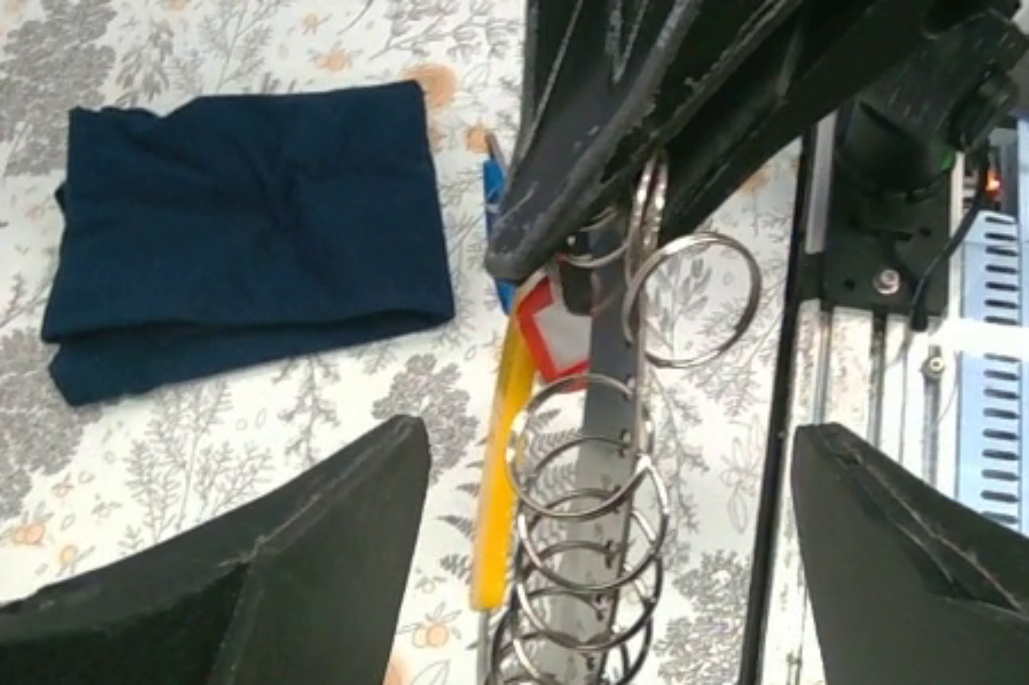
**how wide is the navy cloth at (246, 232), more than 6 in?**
yep

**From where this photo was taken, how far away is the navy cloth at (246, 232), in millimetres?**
503 mm

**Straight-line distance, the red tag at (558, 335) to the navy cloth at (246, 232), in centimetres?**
39.9 cm

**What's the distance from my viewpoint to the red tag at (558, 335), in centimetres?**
16.4 cm

